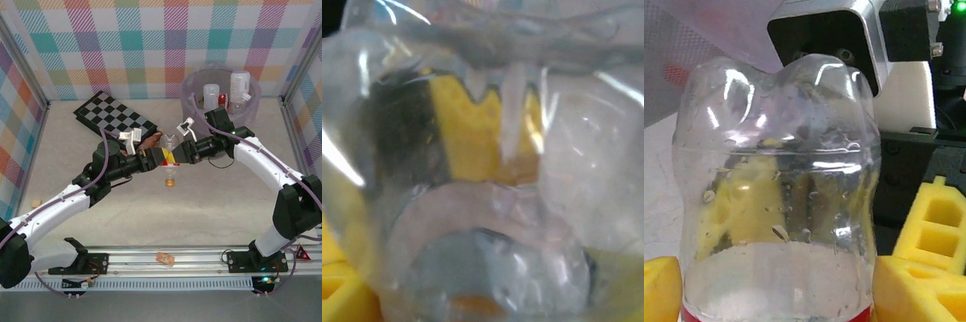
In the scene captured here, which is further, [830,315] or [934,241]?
[934,241]

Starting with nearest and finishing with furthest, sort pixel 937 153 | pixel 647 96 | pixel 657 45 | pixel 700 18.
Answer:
pixel 937 153 → pixel 700 18 → pixel 657 45 → pixel 647 96

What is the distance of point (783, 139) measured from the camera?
81 millimetres

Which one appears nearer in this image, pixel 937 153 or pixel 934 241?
pixel 934 241

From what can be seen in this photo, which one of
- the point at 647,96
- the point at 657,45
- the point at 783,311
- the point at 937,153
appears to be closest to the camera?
the point at 783,311

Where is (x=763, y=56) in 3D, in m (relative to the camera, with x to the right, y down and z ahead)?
(-0.028, -0.071, 0.230)

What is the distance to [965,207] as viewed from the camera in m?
0.11

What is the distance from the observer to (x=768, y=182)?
81 millimetres

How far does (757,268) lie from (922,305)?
1.39 inches

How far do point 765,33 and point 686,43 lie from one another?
0.192 ft

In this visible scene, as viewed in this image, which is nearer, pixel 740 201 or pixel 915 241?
pixel 740 201

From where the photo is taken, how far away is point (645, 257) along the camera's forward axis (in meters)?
0.35

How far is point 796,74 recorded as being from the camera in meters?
0.09

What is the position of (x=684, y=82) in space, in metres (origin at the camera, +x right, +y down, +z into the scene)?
(-0.103, -0.067, 0.283)

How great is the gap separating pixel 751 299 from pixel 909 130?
11.5 centimetres

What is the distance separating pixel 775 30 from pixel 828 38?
2.3cm

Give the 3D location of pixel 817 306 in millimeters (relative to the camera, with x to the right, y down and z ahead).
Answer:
(3, 33, 81)

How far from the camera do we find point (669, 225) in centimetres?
40.0

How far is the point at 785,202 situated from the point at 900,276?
30 mm

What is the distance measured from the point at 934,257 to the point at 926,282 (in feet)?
0.09

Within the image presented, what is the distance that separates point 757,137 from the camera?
3.18 inches

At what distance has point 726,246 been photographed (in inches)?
3.23

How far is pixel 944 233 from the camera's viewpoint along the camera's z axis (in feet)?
0.36
